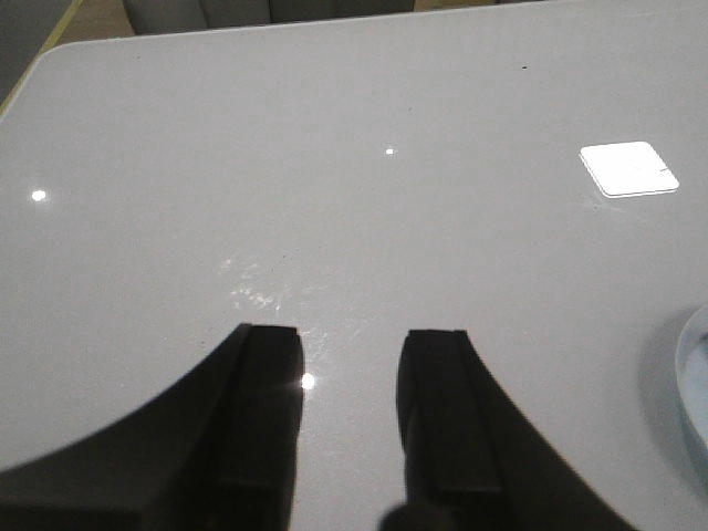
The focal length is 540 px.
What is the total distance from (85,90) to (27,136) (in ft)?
0.329

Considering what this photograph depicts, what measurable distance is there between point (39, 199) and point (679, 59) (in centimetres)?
73.1

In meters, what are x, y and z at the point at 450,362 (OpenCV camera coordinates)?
(0.019, 0.023, 0.105)

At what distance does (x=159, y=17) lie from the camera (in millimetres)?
889

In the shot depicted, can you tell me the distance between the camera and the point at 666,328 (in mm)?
394

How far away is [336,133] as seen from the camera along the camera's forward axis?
0.586 meters

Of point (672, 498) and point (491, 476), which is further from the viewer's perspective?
point (672, 498)

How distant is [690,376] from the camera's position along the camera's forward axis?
0.364 meters

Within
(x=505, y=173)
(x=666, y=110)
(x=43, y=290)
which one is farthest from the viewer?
(x=666, y=110)

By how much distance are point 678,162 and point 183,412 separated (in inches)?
22.21

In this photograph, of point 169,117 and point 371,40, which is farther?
point 371,40

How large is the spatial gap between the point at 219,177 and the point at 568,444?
38.5cm

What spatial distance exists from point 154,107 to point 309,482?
0.479 meters

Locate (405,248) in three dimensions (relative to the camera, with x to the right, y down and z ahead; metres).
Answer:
(0.043, 0.006, 0.461)

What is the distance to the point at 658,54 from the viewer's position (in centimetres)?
66.8

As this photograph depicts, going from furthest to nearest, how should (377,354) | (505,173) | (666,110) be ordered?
(666,110) → (505,173) → (377,354)

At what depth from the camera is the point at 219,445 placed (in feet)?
0.271

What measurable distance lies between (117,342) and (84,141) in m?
0.289

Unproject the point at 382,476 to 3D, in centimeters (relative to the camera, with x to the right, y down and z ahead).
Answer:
(1.7, 14.2, 33.0)

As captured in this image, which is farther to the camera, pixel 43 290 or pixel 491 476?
pixel 43 290

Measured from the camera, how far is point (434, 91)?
25.02 inches

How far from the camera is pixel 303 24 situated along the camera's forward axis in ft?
2.552

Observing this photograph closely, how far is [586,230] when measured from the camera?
466mm
